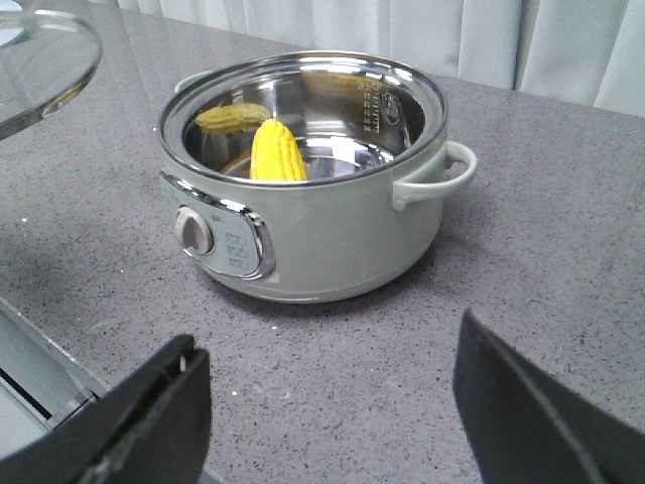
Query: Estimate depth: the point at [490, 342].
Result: It's 0.101m away.
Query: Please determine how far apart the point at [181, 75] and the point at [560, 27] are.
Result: Approximately 0.571m.
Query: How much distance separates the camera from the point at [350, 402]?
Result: The depth is 0.351m.
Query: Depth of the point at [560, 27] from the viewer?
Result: The point at [560, 27] sits about 0.633m away.
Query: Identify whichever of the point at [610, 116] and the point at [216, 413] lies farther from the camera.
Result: The point at [610, 116] is further away.
